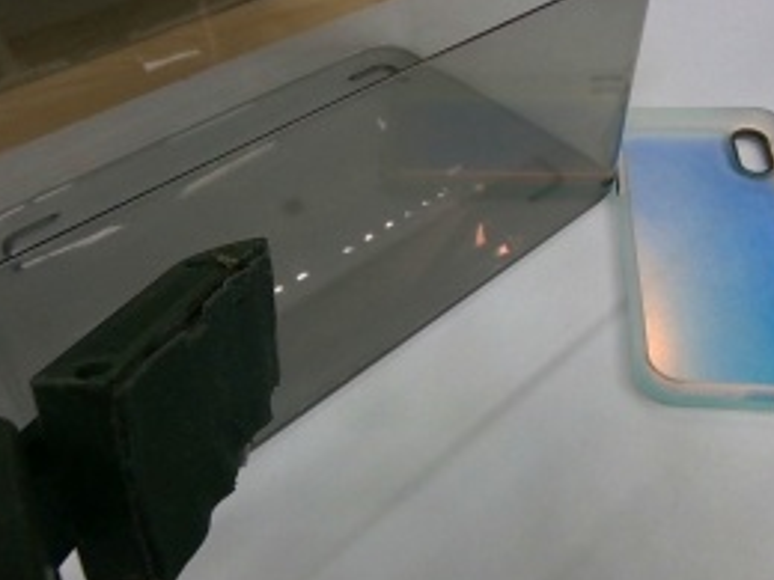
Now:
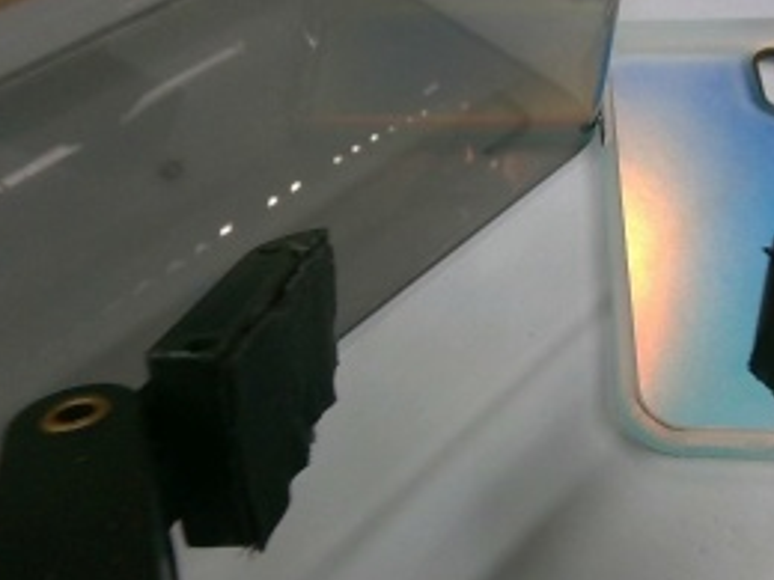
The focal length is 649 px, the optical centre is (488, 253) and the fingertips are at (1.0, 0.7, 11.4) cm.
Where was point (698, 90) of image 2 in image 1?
[690, 158]
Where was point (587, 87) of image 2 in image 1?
[606, 154]
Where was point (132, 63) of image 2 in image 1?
[257, 130]
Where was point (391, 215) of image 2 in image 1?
[459, 244]
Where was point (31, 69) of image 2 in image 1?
[182, 132]
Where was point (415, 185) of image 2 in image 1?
[476, 223]
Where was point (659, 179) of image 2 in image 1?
[661, 219]
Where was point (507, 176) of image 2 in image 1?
[545, 217]
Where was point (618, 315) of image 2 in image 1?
[633, 311]
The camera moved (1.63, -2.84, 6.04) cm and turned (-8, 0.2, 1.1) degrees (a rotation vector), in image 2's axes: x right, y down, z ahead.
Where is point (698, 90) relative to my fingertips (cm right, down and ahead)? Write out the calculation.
Match in image 1: (690, 158)
Lens distortion: small
Corrected for the turn = (690, 158) rotated by (8, -0.2, -1.1) degrees = (691, 59)
Disparity in y = 59 - 90 = -31 px
Pixels from centre = 59 - 253 = -194 px
Depth = (focal length * move down - pixels from centre * move ahead) / disparity = (649 * (-2.84) - (-194) * 6.04) / (-31) = (-1843.16 - (-1171.76)) / (-31) = -671.4 / (-31) = 21.7 cm
Right of the camera = (x - centre x) * depth / focal length = (698 - 488) * 21.7 / 649 = 7.0 cm
Down from the camera = (y - centre y) * depth / focal length = (90 - 253) * 21.7 / 649 = -5.5 cm
Offset = (right, down, depth) - fingertips = (7.0, -5.5, 21.7) - (1.0, 0.7, 11.4) = (6.0, -6.2, 10.3) cm
Would closing now pinch that exact spot? no
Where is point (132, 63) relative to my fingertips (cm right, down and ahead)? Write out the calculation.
Match in image 1: (257, 130)
Lens distortion: small
Corrected for the turn = (257, 130) rotated by (8, -0.2, -1.1) degrees = (243, 37)
Disparity in x = 243 - 132 = 111 px
Pixels from centre = 243 - 488 = -245 px
Depth = (focal length * move right - pixels from centre * move ahead) / disparity = (649 * 1.63 - (-245) * 6.04) / 111 = (1057.87 - (-1479.8)) / 111 = 2537.67 / 111 = 22.9 cm
Right of the camera ~ -12.7 cm
Down from the camera ~ -6.8 cm
Offset = (right, down, depth) - fingertips = (-12.7, -6.8, 22.9) - (1.0, 0.7, 11.4) = (-13.7, -7.5, 11.5) cm
Would closing now pinch that exact spot? no
